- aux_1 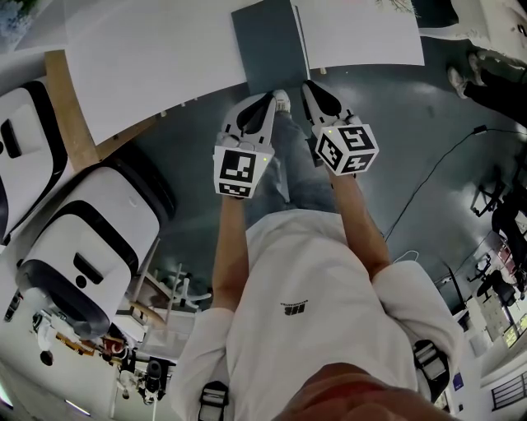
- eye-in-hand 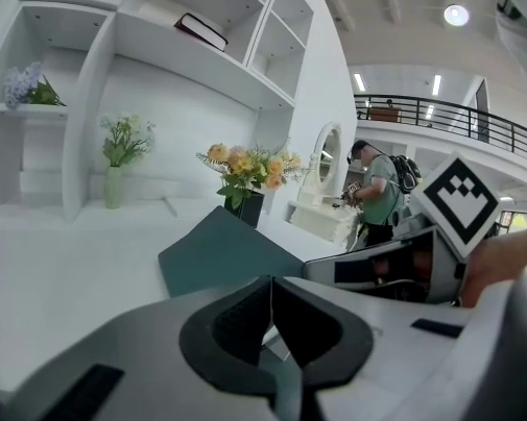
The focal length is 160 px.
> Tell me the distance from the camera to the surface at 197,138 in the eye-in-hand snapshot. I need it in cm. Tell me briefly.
Around 61.8 cm.
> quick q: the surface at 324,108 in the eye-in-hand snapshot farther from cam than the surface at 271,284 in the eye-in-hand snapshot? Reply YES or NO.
YES
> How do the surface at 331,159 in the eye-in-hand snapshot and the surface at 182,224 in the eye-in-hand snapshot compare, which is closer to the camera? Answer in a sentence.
The surface at 182,224 in the eye-in-hand snapshot sits closer.
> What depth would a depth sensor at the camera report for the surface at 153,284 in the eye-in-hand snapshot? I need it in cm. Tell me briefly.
Depth: 21.3 cm.
